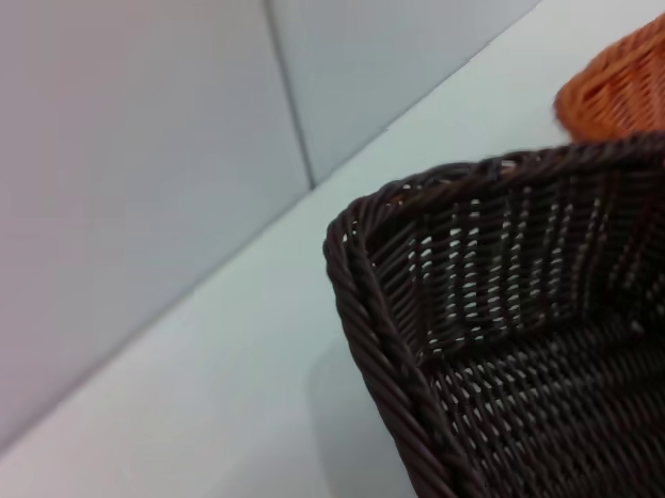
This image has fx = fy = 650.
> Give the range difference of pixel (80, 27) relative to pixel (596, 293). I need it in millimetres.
Just about -99 millimeters.
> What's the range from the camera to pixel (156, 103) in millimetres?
391 millimeters, roughly.
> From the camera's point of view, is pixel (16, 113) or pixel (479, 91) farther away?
Pixel (479, 91).
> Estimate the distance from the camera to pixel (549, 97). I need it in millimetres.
Around 566 millimeters.
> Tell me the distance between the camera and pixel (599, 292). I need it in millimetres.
433 millimeters, roughly.
